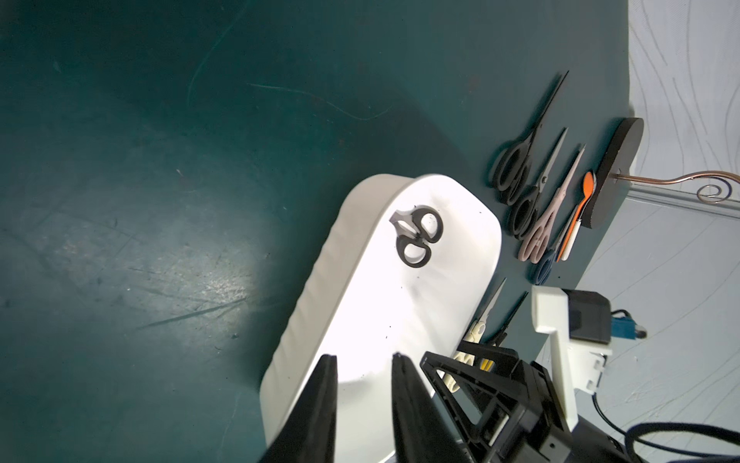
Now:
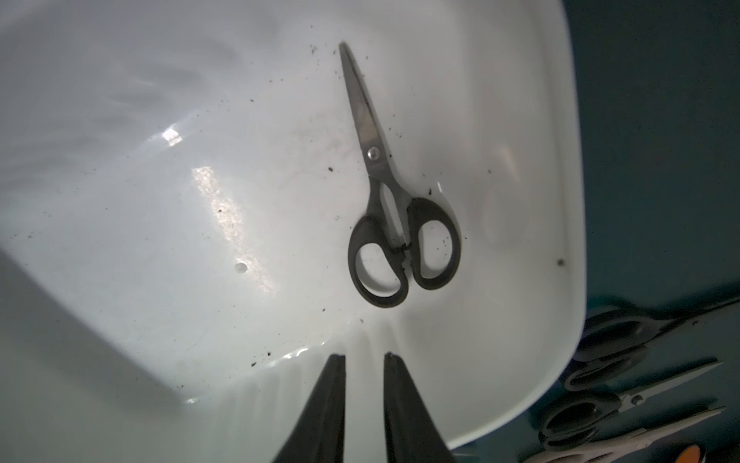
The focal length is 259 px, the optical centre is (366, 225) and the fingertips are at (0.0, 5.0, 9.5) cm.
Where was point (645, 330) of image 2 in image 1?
[523, 149]
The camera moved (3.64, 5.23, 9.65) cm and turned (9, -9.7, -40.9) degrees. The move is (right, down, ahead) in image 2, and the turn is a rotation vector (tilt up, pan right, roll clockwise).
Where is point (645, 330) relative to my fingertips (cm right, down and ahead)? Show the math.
Match in image 1: (523, 149)
Lens distortion: small, but non-square pixels can throw off triangulation
Depth: about 18.3 cm
Right of the camera: about 19.8 cm
Down from the camera: about 7.0 cm
From the fingertips = (right, down, depth) - fingertips = (19.8, 7.0, 18.3) - (0.0, 5.0, 9.5) = (19.8, 2.0, 8.8) cm
Between the fingers? no
